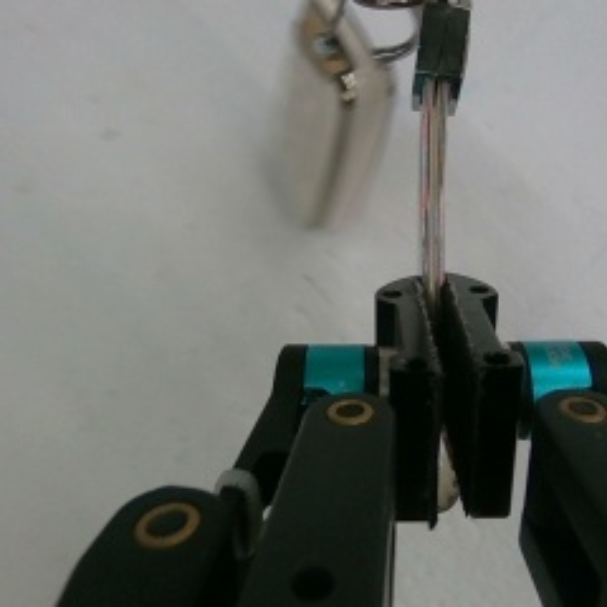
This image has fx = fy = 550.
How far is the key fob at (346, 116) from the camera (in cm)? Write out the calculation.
Actual size ≈ 3.7 cm
Opposite edges: (283, 107), (388, 123)
Size in the image = √((388 - 283)² + (123 - 107)²) = 106 px
Depth = focal length × actual size / size in the image = 550 × 3.7 / 106 = 19.2 cm
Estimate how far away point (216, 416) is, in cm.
17.0
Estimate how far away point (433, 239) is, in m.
0.099
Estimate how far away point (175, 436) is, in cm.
16.9
